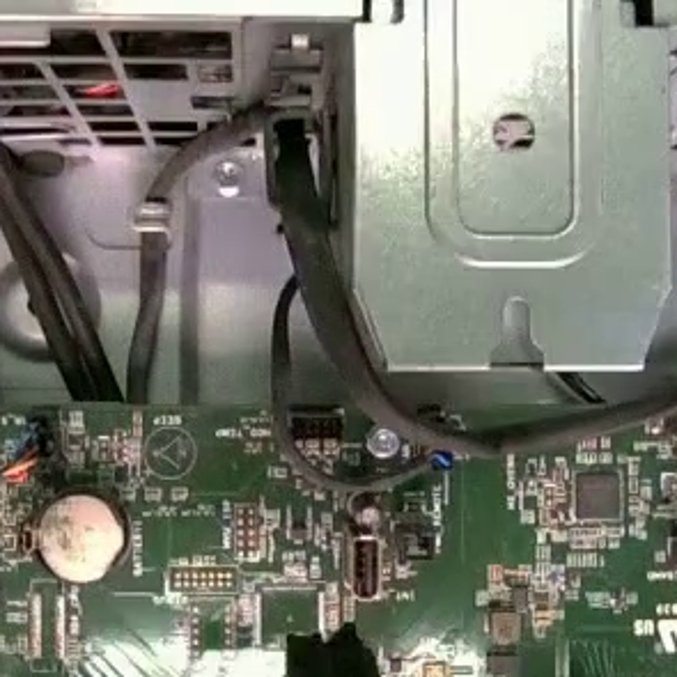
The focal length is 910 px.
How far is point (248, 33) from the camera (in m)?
0.144
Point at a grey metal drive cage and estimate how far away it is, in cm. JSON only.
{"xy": [510, 120], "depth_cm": 13.7}
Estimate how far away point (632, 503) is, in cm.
21.8
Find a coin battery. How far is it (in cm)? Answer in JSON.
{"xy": [83, 526], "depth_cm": 20.8}
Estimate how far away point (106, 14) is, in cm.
13.7
